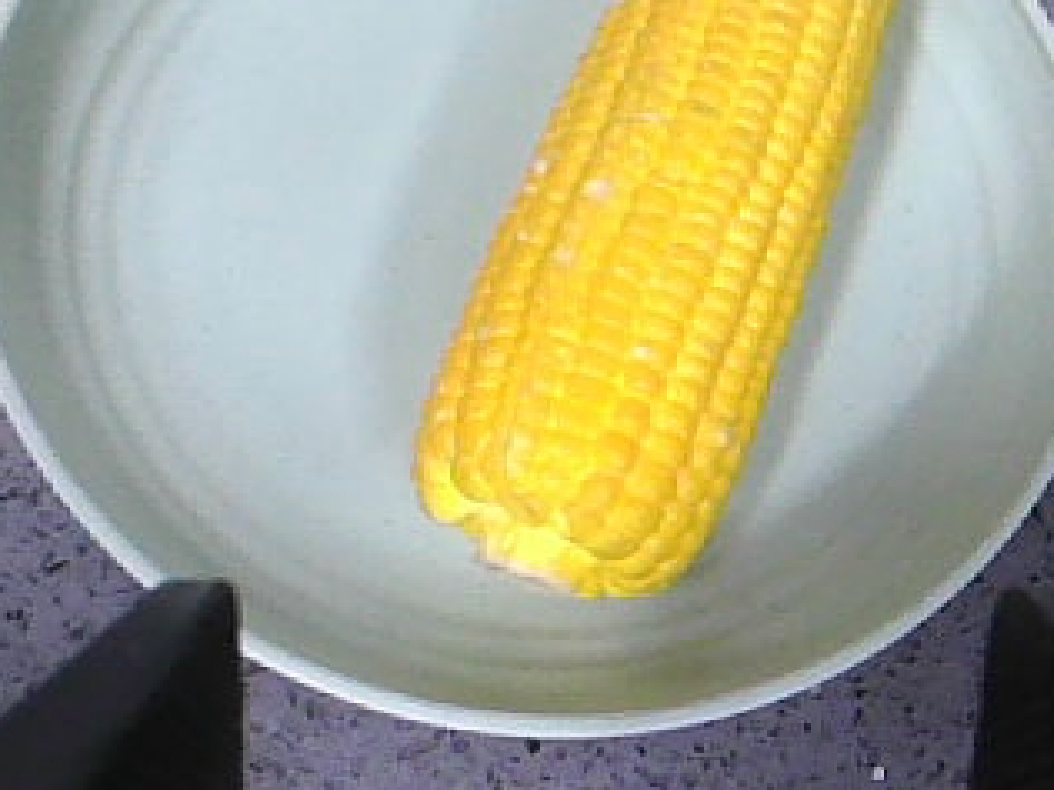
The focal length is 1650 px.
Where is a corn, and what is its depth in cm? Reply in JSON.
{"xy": [692, 181], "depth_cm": 25.1}
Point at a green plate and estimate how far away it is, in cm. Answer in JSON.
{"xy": [225, 148], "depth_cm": 29.1}
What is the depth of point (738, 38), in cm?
26.1
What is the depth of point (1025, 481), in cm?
26.6
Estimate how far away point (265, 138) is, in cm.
29.4
